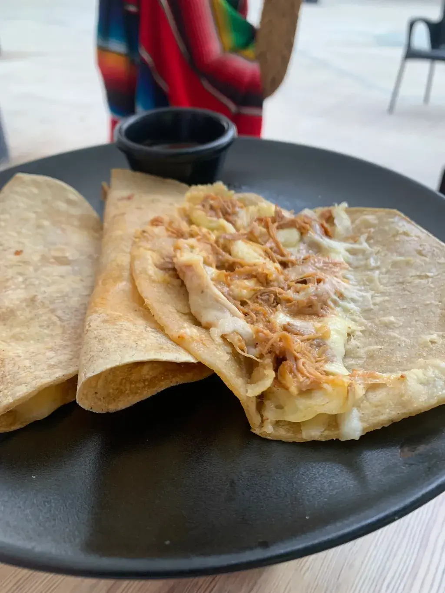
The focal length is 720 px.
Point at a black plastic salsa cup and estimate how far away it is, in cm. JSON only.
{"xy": [176, 143], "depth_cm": 45.7}
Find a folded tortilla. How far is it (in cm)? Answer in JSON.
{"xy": [121, 308], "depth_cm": 31.3}
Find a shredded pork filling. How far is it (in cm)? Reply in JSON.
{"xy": [266, 287], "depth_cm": 33.1}
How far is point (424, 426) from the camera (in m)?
0.278
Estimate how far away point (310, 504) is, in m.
0.257
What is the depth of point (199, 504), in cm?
26.1
